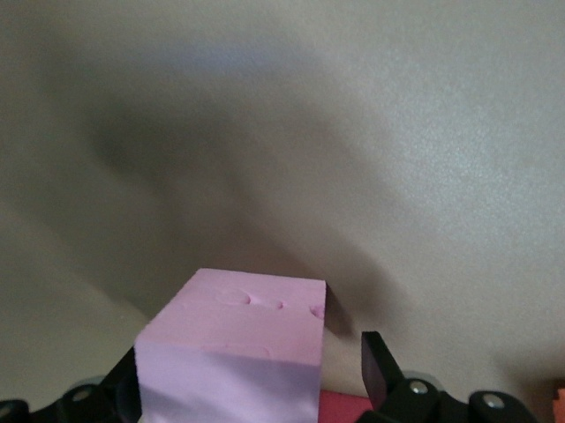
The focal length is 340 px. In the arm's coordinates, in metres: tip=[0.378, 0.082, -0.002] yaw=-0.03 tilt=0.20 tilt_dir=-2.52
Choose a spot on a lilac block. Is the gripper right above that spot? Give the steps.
Lilac block: pixel (230, 354)
Where the gripper would land: (264, 331)
Error right in the picture ~ 0.004 m
Error up in the picture ~ 0.032 m (measured in the arm's xy plane; from this camera angle, the point appears below the landing spot)
Picture right, in the arm's axes = (cos(yaw), sin(yaw)) = (cos(-0.03), sin(-0.03)) = (1.000, -0.030)
Picture up, in the arm's axes = (-sin(yaw), cos(yaw)) = (0.030, 1.000)
Move = error right * picture right + error up * picture up = 0.004 * (1.000, -0.030) + 0.032 * (0.030, 1.000) = (0.005, 0.032) m
Goal = tip + move = (0.378, 0.082) + (0.005, 0.032) = (0.383, 0.114) m
Length of the move = sqrt(0.005**2 + 0.032**2) = 0.032 m
Lined up (within 0.02 m)? 0.032 >= 0.02, so no
